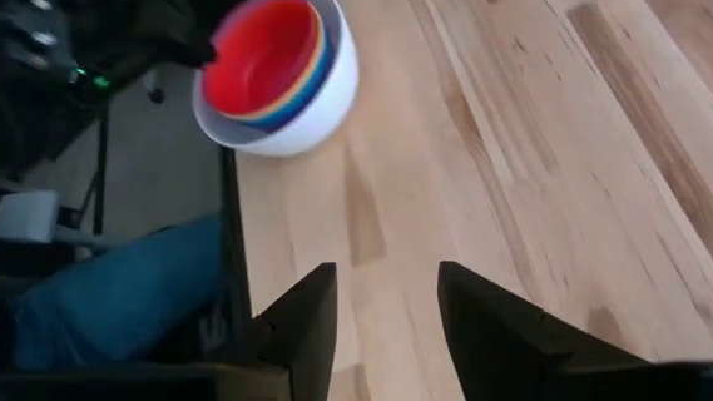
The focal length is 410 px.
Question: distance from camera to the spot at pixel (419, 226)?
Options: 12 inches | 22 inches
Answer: 12 inches

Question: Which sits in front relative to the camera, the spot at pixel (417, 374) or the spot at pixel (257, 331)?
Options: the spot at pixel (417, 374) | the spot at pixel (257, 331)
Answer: the spot at pixel (257, 331)

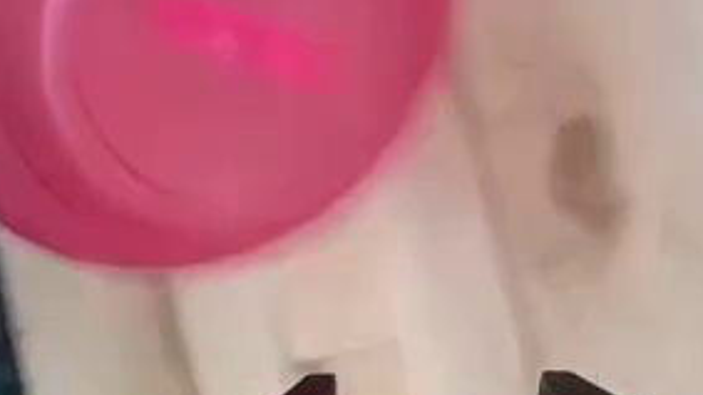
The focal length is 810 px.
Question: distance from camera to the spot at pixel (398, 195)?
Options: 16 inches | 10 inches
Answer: 10 inches

